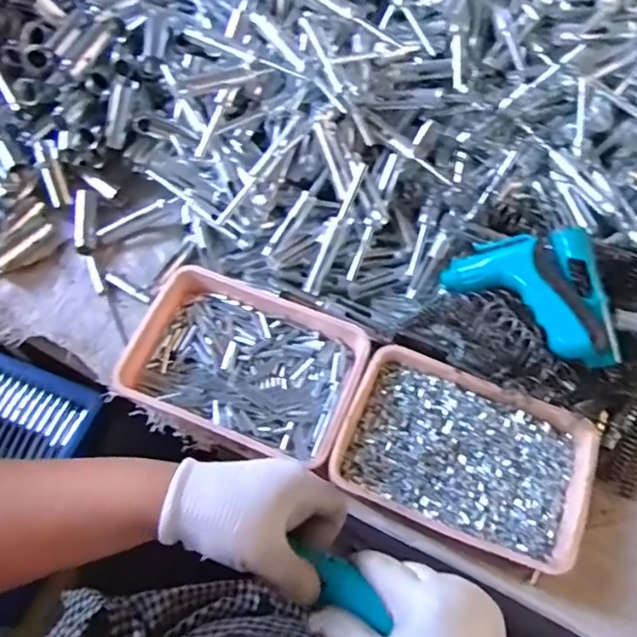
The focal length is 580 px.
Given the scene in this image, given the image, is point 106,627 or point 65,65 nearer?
point 106,627

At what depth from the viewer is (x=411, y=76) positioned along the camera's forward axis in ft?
1.907

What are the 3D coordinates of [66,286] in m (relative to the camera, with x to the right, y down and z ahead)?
(-0.253, -0.032, 0.579)

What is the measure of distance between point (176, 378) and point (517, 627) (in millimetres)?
368

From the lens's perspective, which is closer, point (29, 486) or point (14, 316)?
point (29, 486)

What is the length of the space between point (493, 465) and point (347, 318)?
183 millimetres

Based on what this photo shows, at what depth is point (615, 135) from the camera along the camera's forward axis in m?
0.562

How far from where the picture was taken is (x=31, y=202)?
0.603m

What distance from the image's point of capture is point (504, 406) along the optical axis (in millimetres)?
506

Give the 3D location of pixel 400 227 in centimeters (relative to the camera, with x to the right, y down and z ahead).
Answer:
(8.2, -9.1, 58.4)

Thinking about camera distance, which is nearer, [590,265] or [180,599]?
[590,265]

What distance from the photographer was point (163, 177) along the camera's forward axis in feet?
1.913

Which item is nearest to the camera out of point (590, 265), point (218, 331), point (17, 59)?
point (590, 265)

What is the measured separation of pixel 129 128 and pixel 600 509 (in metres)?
0.585

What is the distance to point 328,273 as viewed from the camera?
1.871ft

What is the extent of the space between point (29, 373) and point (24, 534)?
0.456 meters

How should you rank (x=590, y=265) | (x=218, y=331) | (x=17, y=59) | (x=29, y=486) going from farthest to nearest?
(x=17, y=59)
(x=218, y=331)
(x=590, y=265)
(x=29, y=486)

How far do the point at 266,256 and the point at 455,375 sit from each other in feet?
0.700

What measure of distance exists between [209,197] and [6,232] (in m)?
0.212

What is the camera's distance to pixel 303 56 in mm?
579

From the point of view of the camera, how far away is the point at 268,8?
603mm

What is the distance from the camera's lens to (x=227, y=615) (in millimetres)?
562

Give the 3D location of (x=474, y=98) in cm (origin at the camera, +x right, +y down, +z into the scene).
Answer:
(15.3, -21.6, 57.6)
